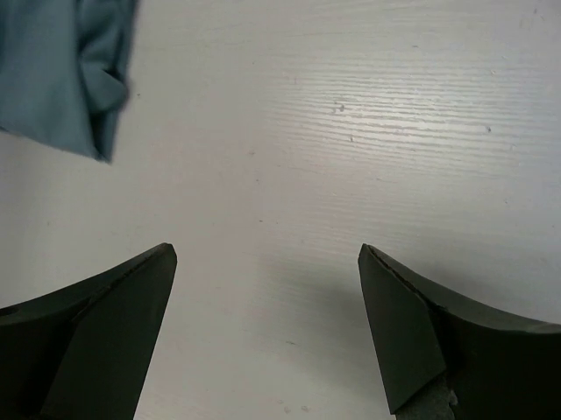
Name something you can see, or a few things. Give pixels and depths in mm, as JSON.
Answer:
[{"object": "shirt", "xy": [61, 70], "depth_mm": 289}]

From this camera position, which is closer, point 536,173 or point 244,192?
point 536,173

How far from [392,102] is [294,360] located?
0.200m

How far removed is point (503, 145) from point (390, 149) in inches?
2.50

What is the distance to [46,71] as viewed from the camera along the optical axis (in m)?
0.297

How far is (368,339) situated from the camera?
0.785ft

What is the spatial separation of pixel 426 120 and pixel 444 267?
0.093 m

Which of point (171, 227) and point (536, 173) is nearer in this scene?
point (536, 173)

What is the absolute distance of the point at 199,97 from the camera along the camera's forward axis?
0.281 meters

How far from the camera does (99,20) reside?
284mm

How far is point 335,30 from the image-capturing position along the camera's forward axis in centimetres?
23.1

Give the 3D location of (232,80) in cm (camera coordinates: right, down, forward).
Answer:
(-3.7, -10.5, 26.7)

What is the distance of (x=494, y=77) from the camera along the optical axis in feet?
0.644

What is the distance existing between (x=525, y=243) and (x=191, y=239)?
240mm

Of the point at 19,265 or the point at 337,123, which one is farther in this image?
the point at 19,265

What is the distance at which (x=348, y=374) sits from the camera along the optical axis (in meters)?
0.247

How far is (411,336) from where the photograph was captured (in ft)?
0.306

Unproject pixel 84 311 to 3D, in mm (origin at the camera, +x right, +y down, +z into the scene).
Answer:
(-47, 23, 82)
